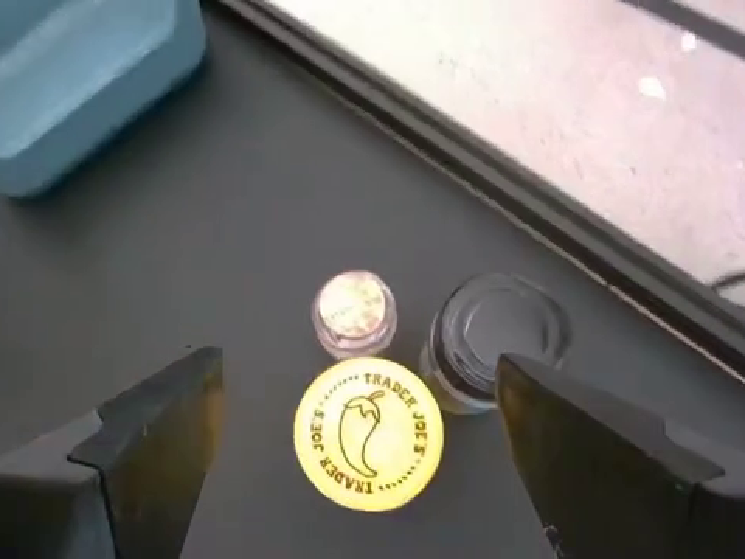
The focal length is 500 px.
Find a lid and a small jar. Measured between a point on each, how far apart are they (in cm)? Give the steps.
Lid: pixel (368, 420), depth ≈ 16.0 cm
Small jar: pixel (354, 309), depth ≈ 21.8 cm
Offset across the image ≈ 3.2 cm
Depth offset = 21.8 - 16.0 = 5.8 cm
Distance = √(offset across the image² + depth offset²) = √(3.2² + 5.8²) = 6.6 cm
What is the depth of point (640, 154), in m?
1.034
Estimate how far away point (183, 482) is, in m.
0.083
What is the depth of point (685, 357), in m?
0.251
